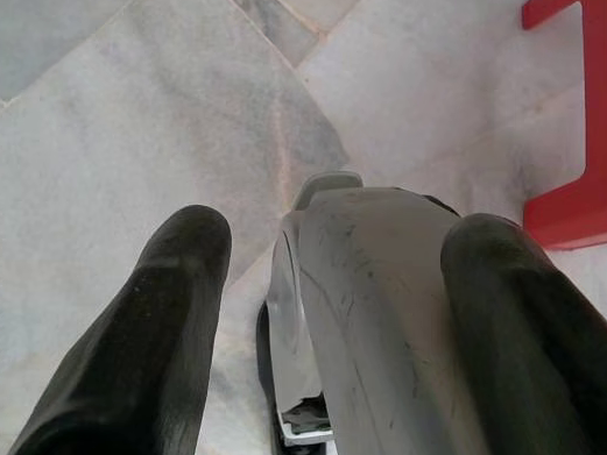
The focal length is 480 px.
please estimate depth for the point at (235, 44)
Answer:
Approximately 58.0 cm.
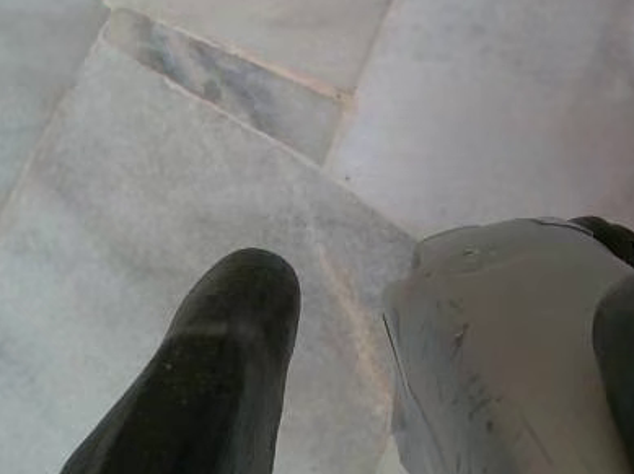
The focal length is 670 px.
please estimate depth for the point at (299, 302)
Answer:
Approximately 10.0 cm.
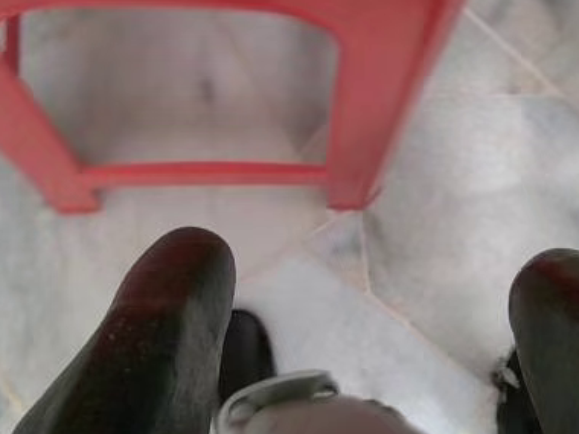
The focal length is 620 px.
please estimate depth for the point at (561, 26)
Answer:
Approximately 69.1 cm.
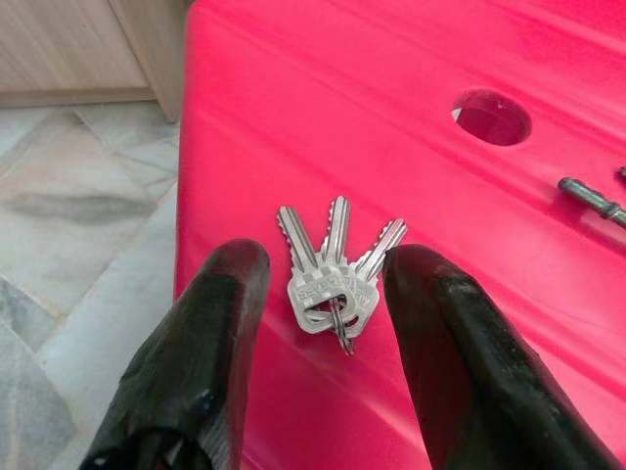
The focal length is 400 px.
please estimate depth for the point at (211, 234)
Answer:
Approximately 14.2 cm.
